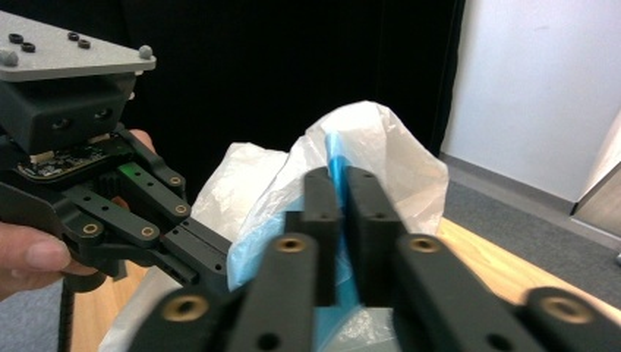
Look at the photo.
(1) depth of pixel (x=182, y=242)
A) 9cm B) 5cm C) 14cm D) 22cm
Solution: C
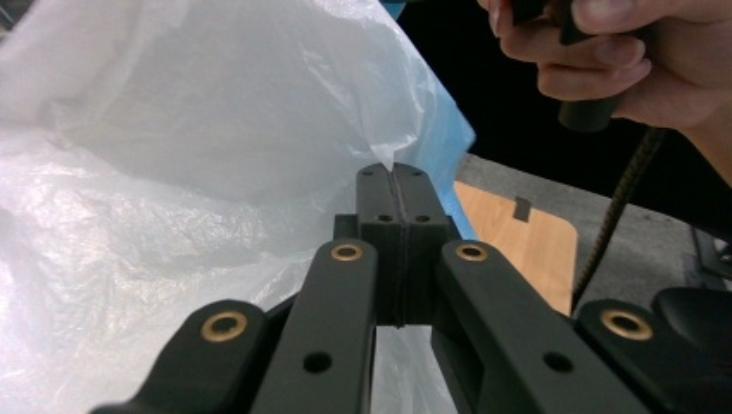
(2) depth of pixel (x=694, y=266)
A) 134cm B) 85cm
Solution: A
